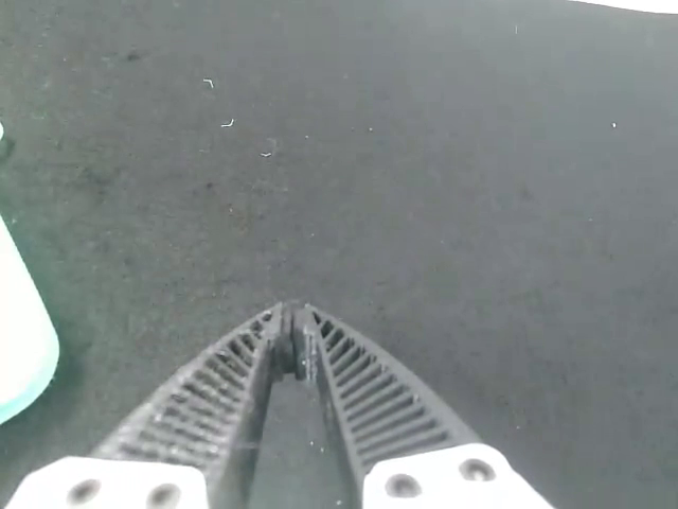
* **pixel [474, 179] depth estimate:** 10.2 in.
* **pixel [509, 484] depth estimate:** 3.0 in.
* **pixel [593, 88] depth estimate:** 12.3 in.
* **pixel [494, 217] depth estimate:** 9.7 in.
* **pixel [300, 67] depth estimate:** 11.5 in.
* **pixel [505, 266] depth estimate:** 9.1 in.
